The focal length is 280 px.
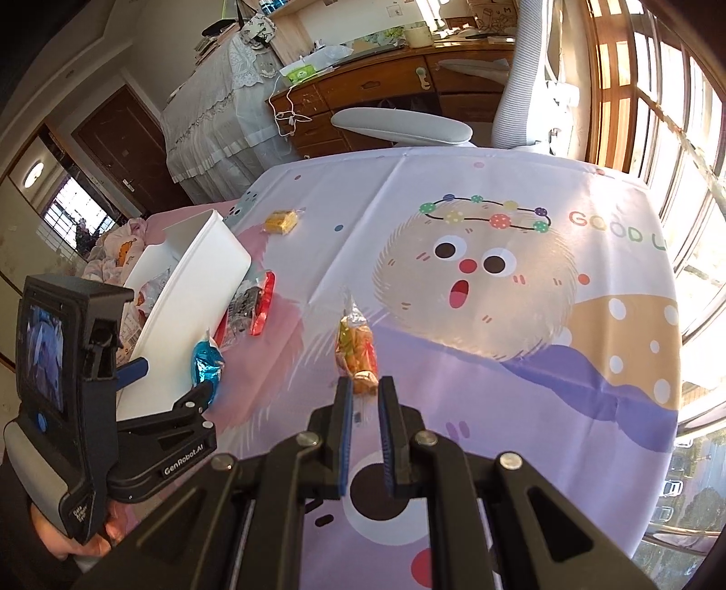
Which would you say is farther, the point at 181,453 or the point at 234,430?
the point at 234,430

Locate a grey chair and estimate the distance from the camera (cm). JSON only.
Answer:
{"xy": [404, 127], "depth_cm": 33.7}

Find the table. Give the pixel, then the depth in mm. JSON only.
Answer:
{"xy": [454, 363], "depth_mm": 178}

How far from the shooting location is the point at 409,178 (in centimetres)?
30.2

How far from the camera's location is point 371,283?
241 millimetres

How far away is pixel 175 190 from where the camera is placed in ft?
8.416

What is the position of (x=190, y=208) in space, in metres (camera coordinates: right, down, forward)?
(-0.842, -0.505, 1.087)

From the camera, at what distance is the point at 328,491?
66 mm

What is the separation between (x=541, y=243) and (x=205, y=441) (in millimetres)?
288

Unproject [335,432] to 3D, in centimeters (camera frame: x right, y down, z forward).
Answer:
(-1.0, 3.9, 8.5)

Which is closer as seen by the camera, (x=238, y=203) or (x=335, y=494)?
(x=335, y=494)

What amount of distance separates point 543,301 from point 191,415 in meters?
0.255

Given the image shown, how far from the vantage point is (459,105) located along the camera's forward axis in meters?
0.720

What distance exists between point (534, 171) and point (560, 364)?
0.220m

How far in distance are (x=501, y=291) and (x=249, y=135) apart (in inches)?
59.83

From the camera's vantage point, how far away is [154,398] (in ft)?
0.708

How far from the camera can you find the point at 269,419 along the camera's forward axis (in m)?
0.210

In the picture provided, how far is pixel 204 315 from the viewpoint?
0.889 ft

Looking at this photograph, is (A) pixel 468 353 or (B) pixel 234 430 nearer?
(A) pixel 468 353

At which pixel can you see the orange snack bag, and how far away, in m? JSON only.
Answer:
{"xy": [356, 350], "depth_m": 0.142}
